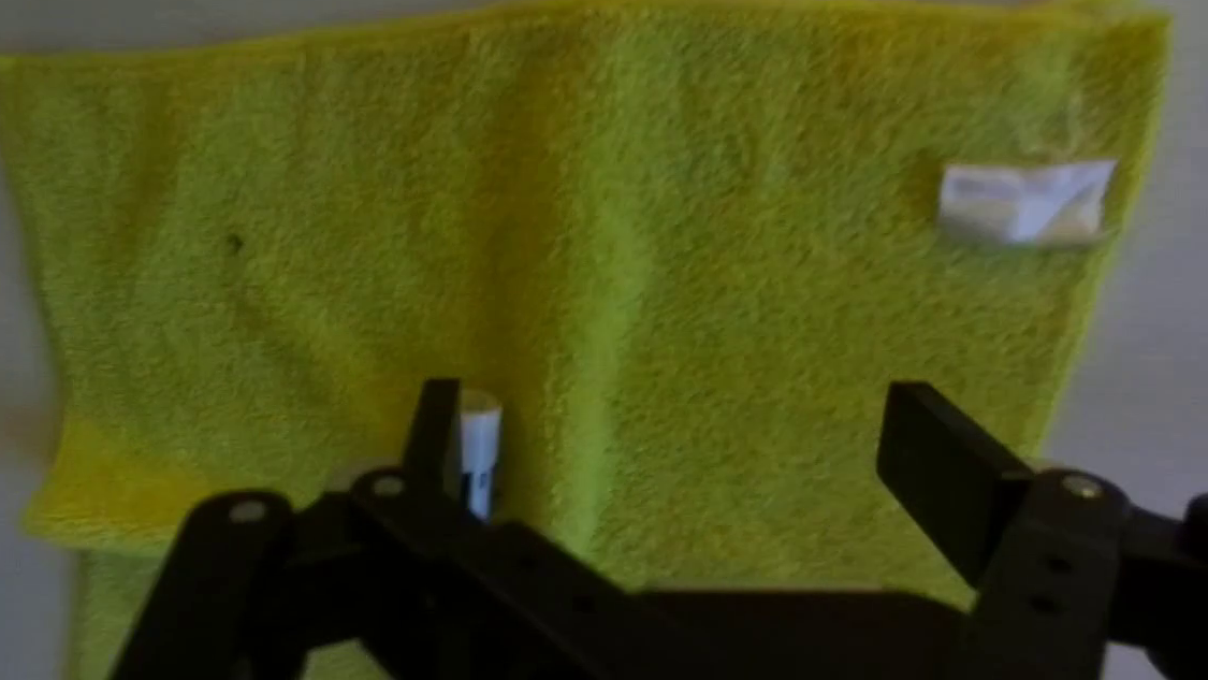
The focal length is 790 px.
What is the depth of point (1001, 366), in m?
0.20
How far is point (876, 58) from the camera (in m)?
0.19
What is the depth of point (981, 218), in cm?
19.2
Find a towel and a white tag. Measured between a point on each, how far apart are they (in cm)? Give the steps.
Towel: pixel (576, 200), depth ≈ 20.7 cm
White tag: pixel (1015, 205), depth ≈ 19.0 cm
Gap across the image ≈ 10.4 cm
Depth gap = 20.7 − 19.0 = 1.7 cm
Total distance = √(gap across the image² + depth gap²) = √(10.4² + 1.7²) = 10.5 cm
